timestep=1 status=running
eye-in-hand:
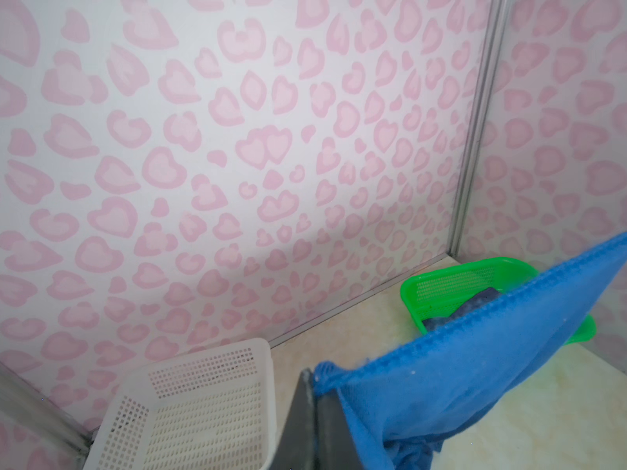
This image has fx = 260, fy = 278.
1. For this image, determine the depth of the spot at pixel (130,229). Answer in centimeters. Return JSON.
{"estimate_cm": 49.5}
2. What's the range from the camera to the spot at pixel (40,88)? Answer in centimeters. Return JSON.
{"estimate_cm": 36.8}
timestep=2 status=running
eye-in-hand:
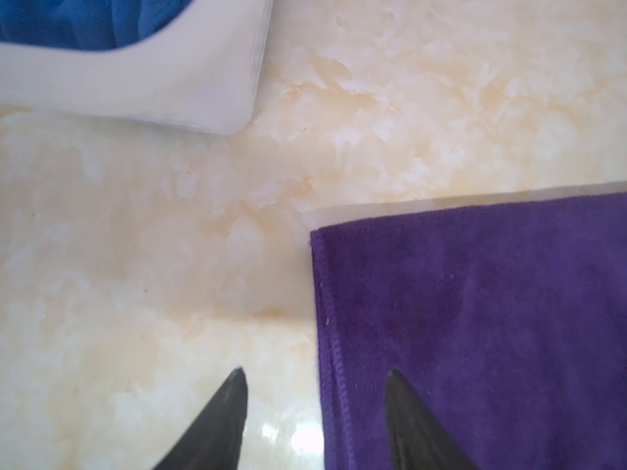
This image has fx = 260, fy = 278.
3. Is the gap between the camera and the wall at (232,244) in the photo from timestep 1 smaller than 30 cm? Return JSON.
{"estimate": false}
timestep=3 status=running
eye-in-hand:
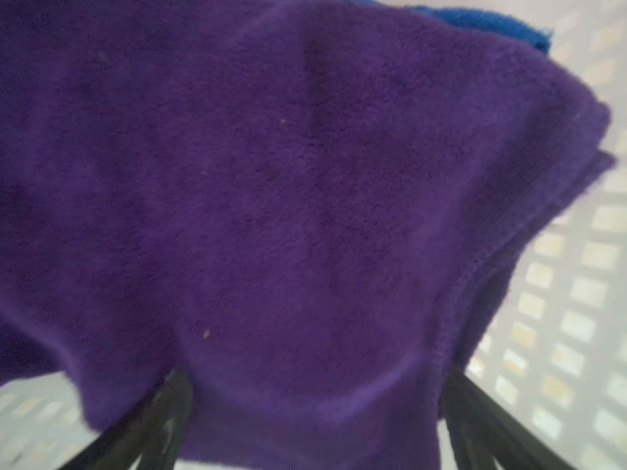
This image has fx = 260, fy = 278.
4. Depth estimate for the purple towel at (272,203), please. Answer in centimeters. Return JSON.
{"estimate_cm": 7.5}
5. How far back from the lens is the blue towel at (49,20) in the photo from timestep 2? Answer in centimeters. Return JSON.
{"estimate_cm": 14.5}
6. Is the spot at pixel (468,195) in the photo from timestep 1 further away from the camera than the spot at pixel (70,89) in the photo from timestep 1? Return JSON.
{"estimate": true}
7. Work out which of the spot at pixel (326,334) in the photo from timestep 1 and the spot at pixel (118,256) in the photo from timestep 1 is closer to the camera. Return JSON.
{"estimate": "spot at pixel (118,256) in the photo from timestep 1"}
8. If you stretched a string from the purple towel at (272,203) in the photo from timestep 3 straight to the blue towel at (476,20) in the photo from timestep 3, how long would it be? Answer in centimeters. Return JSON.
{"estimate_cm": 7.4}
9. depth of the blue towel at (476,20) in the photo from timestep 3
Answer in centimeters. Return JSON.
{"estimate_cm": 7.2}
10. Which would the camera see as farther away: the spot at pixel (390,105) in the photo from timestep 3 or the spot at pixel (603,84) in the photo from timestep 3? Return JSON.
{"estimate": "spot at pixel (603,84) in the photo from timestep 3"}
